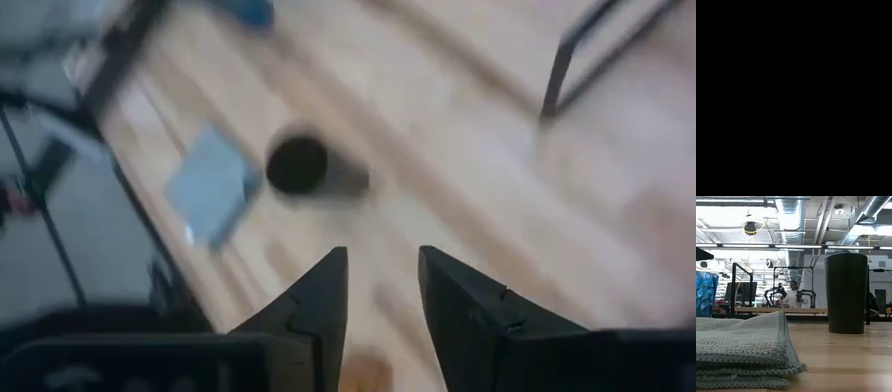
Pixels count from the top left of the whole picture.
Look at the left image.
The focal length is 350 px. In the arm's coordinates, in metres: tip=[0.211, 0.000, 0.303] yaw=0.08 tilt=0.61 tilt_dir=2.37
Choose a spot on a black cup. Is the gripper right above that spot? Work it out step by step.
Black cup: pixel (299, 167)
Spot straight below the gripper: (476, 236)
Offset right in the picture ≈ -0.158 m
Offset up in the picture ≈ 0.070 m
Picture right, in the arm's axes = (cos(yaw), sin(yaw)) = (cos(0.08), sin(0.08)) = (0.997, 0.080)
Picture up, in the arm's axes = (-sin(yaw), cos(yaw)) = (-0.080, 0.997)
Move = offset right × picture right + offset up × picture up = -0.158 × (0.997, 0.080) + 0.070 × (-0.080, 0.997) = (-0.163, 0.057) m
Goal = tip + move = (0.211, 0.000) + (-0.163, 0.057) = (0.048, 0.057) m
Distance to move = √((-0.163)² + 0.057²) = 0.173 m
Lined up (within 0.02 m)? 0.173 ≥ 0.02, so no
